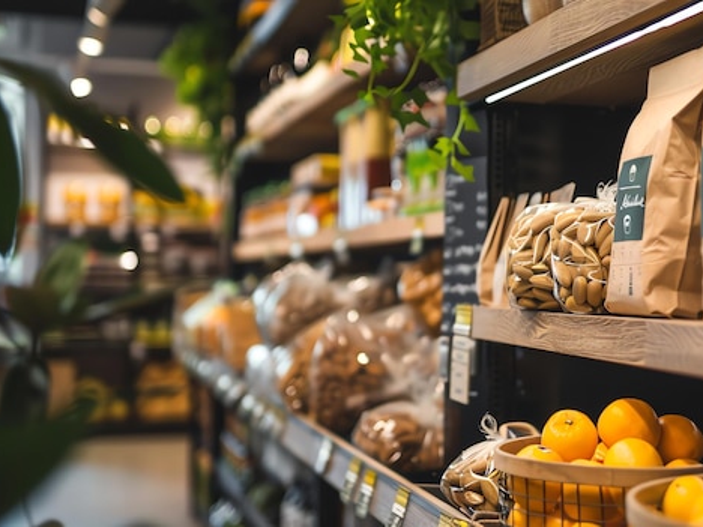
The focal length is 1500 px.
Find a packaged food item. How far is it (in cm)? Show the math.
Location: (663, 194)
Endpoints: (648, 314), (681, 56)
Size in the image = √((681 − 648)² + (314 − 56)²) = 260 px
Physical size ≈ 25.7 cm
Depth = focal length × physical size / size in the image = 1500 × 25.7 / 260 = 148.3 cm
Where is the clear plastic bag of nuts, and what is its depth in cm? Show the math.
Location: (361, 364)
Endpoints: (316, 421), (407, 307)
Size in the image = √((407 − 316)² + (421 − 307)²) = 146 px
Physical size ≈ 24.9 cm
Depth = focal length × physical size / size in the image = 1500 × 24.9 / 146 = 255.8 cm
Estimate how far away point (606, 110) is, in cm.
207.3
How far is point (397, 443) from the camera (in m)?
2.241
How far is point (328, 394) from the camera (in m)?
2.548
